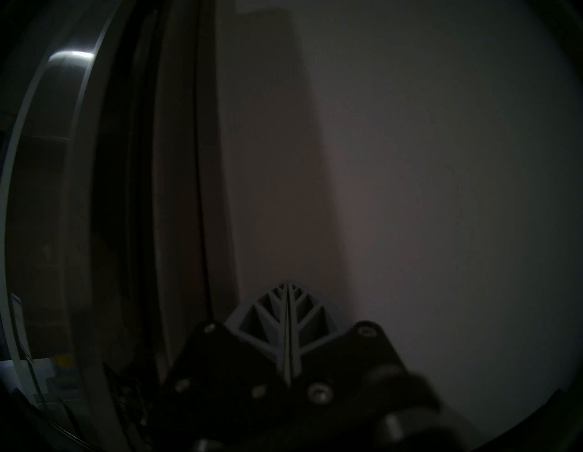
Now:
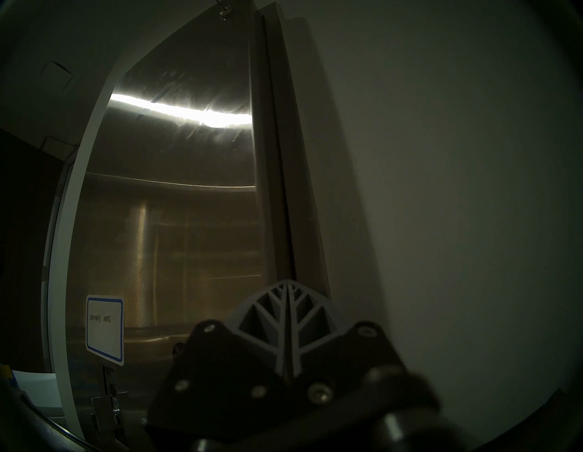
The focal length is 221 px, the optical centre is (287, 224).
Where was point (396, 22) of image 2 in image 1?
[333, 10]
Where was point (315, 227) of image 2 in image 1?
[226, 229]
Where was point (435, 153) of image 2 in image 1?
[342, 162]
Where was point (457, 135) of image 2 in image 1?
[367, 145]
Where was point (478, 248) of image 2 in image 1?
[370, 257]
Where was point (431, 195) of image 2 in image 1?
[333, 205]
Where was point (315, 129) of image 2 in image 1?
[232, 124]
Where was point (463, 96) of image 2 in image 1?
[383, 102]
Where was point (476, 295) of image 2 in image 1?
[365, 300]
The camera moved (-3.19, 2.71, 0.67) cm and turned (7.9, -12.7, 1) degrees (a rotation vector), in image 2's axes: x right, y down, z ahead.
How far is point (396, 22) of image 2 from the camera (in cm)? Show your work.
Same point in image 1: (333, 10)
Lens distortion: too large to triangulate
Estimated depth ≈ 19.9 cm
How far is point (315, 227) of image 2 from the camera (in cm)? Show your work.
Same point in image 1: (226, 229)
Lens distortion: small
With the camera's turn undone = (226, 229) rotated by (-7.9, 12.7, -1) degrees = (276, 260)
Shift in x = 276 − 315 = -39 px
Pixels from centre = 276 − 287 = -11 px
Depth = (focal length × move right − pixels from centre × move ahead) ÷ shift = (221 × (-3.19) − (-11) × 0.67) ÷ (-39) = (-704.99 − (-7.37)) ÷ (-39) = -697.62 ÷ (-39) = 17.9 cm
